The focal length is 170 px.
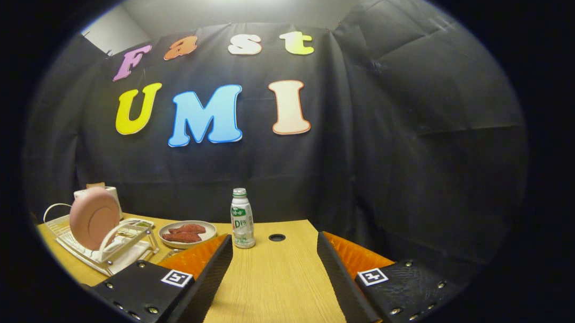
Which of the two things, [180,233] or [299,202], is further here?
[299,202]

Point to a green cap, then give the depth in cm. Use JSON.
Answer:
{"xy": [240, 192], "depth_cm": 43.0}

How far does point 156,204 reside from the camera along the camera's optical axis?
59.6 centimetres

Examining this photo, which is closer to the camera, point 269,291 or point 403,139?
point 269,291

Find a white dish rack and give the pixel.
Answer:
(111, 249)

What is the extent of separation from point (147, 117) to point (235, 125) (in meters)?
0.465

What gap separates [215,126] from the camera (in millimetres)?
668

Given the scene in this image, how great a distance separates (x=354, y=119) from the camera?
0.743 metres

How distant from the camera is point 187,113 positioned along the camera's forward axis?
65.1cm

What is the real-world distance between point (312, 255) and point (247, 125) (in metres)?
0.590

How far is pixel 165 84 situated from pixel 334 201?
105.6 centimetres

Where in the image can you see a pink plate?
(94, 217)

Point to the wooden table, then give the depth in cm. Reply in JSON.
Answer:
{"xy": [273, 288], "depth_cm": 24.6}

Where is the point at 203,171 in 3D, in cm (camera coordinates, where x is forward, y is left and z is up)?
(65.1, 34.1, -4.3)

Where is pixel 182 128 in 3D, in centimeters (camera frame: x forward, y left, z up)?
(64.4, 44.9, 16.8)

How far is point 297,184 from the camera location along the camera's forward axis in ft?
2.329

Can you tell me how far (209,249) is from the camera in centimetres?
10.5

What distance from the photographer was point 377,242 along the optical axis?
1.843 feet

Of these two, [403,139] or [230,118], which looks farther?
[230,118]

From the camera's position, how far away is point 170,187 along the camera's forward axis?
618mm

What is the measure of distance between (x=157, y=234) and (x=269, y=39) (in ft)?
3.922
